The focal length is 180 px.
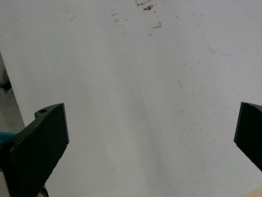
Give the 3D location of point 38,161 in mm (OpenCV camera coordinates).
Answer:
(-38, 25, 72)

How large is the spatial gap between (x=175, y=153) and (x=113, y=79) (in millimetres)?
141

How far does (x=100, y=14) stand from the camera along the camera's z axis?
10.85 inches

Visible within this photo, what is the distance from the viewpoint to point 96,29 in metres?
0.273

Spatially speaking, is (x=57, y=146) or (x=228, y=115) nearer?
(x=57, y=146)

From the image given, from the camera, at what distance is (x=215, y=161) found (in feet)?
0.839

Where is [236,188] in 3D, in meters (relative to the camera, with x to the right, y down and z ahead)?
(0.152, 0.129, 0.253)

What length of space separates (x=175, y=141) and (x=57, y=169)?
0.174 m

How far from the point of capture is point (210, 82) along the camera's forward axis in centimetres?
26.6

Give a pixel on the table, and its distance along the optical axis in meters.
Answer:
(155, 65), 0.268 meters

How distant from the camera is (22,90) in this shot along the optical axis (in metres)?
0.263

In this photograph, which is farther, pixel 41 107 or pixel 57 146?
pixel 41 107

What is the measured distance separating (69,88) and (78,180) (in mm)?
132

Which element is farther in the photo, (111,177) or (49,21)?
(49,21)

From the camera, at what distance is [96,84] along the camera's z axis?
0.265 meters

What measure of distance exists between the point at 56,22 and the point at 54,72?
0.259ft

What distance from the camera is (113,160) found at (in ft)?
0.837

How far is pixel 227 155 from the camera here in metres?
0.257
